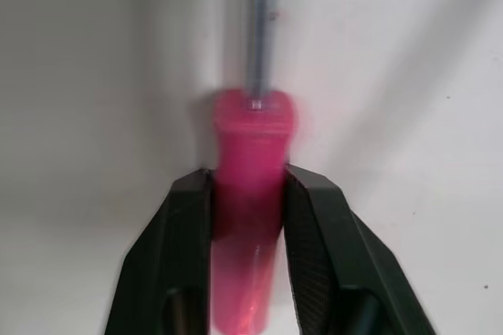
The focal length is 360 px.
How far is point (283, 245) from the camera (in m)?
0.113
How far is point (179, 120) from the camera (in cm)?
8.9
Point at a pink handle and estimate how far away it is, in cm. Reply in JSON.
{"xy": [254, 138], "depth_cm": 8.1}
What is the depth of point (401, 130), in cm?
9.1
